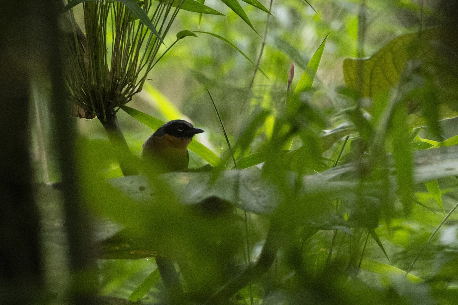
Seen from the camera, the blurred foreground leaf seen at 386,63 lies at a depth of 22.5 in.
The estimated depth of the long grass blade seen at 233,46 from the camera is 23.8 in.
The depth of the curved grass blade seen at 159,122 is 26.4 in.
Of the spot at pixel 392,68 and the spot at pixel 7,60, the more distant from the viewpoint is the spot at pixel 392,68.
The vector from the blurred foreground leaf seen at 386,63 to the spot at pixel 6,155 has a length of 14.0 in.
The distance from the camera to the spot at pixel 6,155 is 13.9 in.
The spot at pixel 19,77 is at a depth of 14.1 in.
